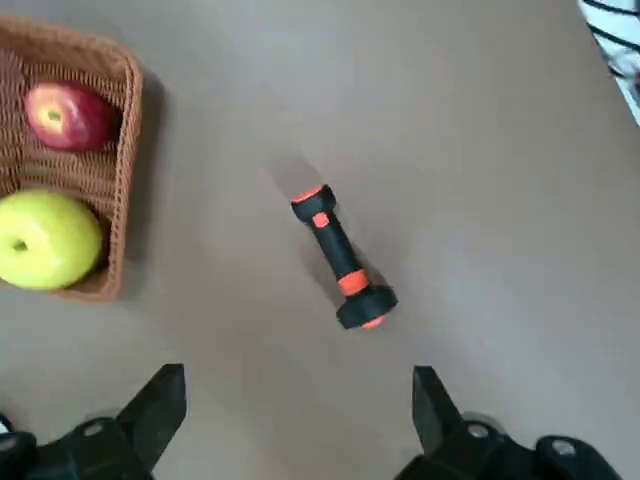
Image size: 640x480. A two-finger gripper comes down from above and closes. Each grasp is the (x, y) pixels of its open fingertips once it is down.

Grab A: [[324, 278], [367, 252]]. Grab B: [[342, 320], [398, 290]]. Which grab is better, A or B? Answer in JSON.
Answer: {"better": "A", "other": "off_balance"}

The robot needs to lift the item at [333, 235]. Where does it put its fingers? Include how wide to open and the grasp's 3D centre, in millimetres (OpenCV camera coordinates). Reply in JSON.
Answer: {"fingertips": [[321, 266], [360, 243]], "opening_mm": 53, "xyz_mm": [23, 11, 458]}

